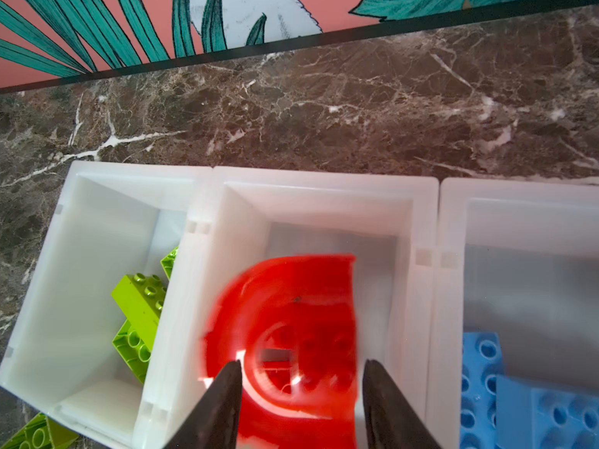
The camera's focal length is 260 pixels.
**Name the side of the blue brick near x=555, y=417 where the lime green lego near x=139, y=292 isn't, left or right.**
right

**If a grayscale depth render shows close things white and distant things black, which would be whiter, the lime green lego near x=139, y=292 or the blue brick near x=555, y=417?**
the blue brick

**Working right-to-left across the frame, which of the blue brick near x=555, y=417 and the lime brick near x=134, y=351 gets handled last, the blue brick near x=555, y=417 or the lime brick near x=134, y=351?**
the lime brick

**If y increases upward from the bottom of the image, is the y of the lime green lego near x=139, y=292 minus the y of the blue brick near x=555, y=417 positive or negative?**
positive

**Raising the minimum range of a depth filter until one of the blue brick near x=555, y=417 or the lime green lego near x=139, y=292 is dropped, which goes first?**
the blue brick

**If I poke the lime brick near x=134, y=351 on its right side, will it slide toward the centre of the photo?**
no

